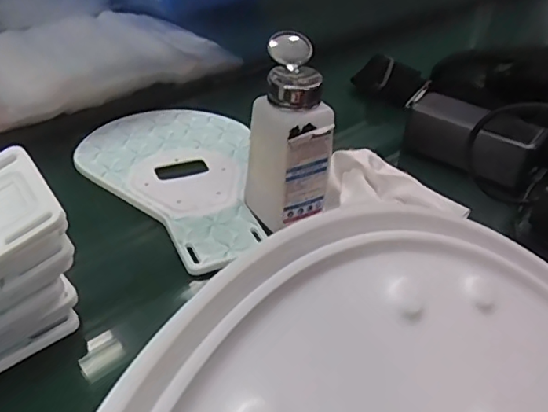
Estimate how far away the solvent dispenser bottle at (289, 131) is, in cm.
43.4
